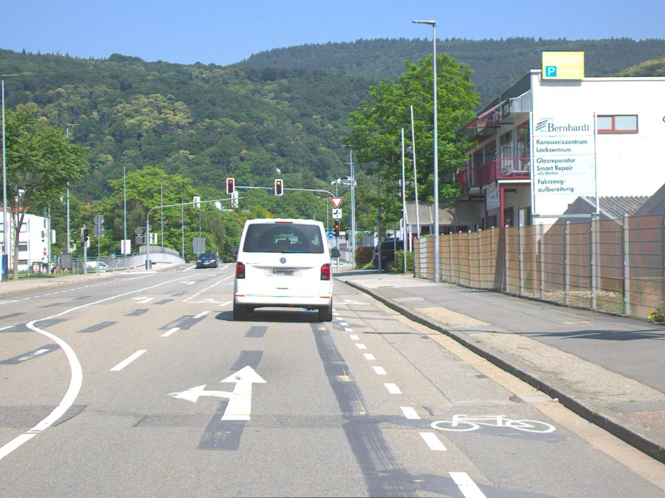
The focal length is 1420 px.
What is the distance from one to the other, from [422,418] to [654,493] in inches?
169

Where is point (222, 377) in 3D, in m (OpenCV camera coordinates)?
(-1.29, 1.50, 16.76)

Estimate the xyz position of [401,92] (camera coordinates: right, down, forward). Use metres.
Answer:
(3.54, -7.95, 72.71)

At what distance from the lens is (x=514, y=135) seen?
7335cm

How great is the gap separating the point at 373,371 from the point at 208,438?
6.54 metres

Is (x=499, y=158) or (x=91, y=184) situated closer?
(x=91, y=184)

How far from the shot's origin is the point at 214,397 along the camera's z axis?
48.0ft

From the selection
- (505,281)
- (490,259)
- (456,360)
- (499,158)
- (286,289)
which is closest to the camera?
(456,360)

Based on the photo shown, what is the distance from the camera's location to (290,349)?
21.5 meters

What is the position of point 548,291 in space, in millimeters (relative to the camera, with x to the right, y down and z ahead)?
(4829, 937, 31925)

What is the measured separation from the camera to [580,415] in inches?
514

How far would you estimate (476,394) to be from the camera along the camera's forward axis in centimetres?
1552

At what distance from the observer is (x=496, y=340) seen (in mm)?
21807

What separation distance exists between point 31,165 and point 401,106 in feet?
61.0

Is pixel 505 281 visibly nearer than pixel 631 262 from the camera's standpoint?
No

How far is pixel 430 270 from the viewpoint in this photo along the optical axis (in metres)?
59.4

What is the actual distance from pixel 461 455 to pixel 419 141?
61.7 m

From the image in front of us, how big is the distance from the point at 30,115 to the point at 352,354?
5384 centimetres

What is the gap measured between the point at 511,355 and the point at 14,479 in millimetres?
10920

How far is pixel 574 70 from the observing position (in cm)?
6390

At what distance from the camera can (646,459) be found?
10542 millimetres

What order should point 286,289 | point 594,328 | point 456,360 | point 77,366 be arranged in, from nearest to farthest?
point 77,366
point 456,360
point 594,328
point 286,289
